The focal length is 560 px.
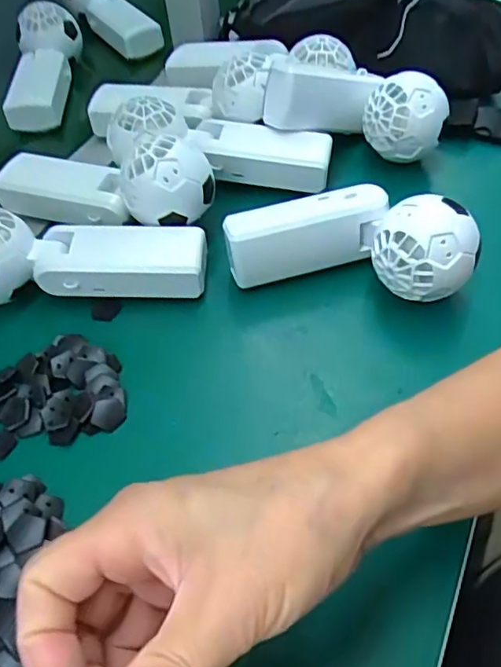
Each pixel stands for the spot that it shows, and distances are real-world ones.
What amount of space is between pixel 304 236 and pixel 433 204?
0.080m

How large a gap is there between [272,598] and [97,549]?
5.6cm

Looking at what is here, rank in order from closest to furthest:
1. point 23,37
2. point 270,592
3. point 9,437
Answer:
point 270,592, point 9,437, point 23,37

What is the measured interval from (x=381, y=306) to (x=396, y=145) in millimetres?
142

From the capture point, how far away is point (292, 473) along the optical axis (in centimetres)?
18.2

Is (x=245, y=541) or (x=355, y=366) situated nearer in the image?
(x=245, y=541)

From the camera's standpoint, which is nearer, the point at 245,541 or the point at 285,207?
the point at 245,541

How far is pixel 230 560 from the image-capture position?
6.36 inches

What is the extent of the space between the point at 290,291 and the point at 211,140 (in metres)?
0.141

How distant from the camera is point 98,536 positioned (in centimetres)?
17.3

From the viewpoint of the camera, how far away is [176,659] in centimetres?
14.9

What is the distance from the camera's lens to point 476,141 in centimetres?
46.6

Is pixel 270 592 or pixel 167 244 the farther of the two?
pixel 167 244

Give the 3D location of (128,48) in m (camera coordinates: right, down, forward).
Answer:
(-0.129, -0.302, 0.608)

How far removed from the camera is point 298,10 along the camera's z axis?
20.77 inches

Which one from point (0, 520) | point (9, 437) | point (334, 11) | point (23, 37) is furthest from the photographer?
point (23, 37)

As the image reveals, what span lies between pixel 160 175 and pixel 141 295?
7.8 centimetres

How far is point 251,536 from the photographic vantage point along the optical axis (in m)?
0.165

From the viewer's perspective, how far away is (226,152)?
423 mm

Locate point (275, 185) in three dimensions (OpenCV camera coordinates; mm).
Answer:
(20, -114, 434)

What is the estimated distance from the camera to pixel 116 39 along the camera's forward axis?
2.034 feet

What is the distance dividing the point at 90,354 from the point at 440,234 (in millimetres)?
219

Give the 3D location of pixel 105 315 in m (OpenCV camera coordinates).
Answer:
(-0.095, -0.012, 0.372)
